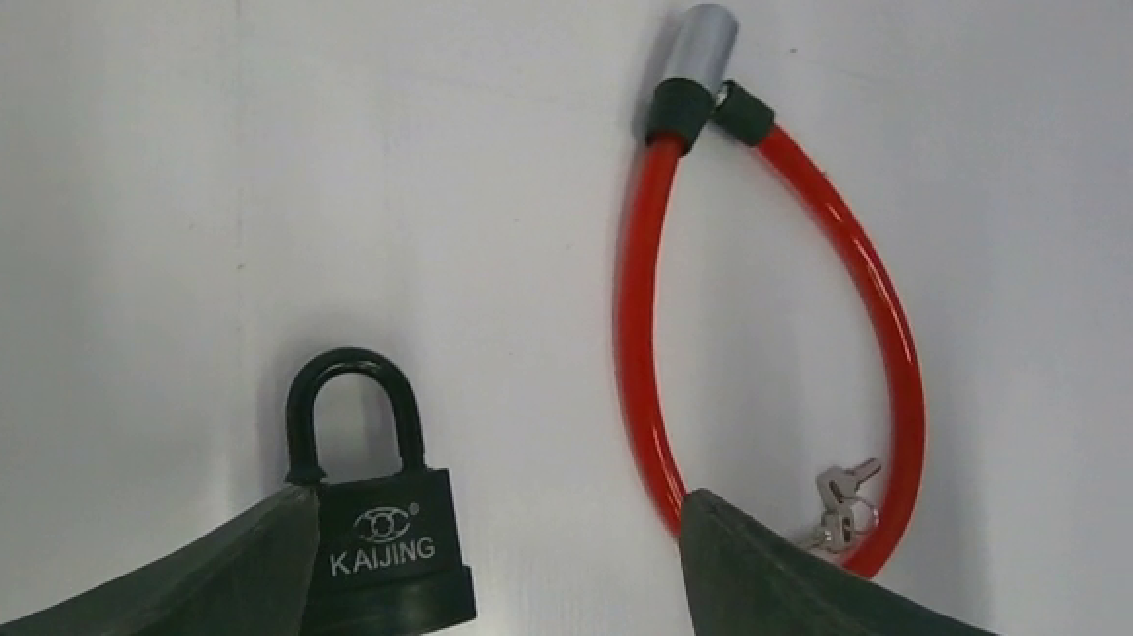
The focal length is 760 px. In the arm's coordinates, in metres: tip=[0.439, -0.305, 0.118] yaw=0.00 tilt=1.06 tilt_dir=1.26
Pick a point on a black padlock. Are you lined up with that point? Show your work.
Black padlock: at (389, 582)
Where the gripper would land, going straight down: (366, 501)
Offset right in the picture ≈ 0.007 m
Offset up in the picture ≈ -0.023 m
Picture right, in the arm's axes = (cos(yaw), sin(yaw)) = (cos(0.00), sin(0.00)) = (1.000, 0.000)
Picture up, in the arm's axes = (-sin(yaw), cos(yaw)) = (0.000, 1.000)
Move = offset right * picture right + offset up * picture up = 0.007 * (1.000, 0.000) + (-0.023) * (0.000, 1.000) = (0.007, -0.023) m
Goal = tip + move = (0.439, -0.305) + (0.007, -0.023) = (0.446, -0.328) m
Length of the move = sqrt(0.007^2 + (-0.023)^2) = 0.024 m
Lined up (within 0.02 m)? 0.024 >= 0.02, so no
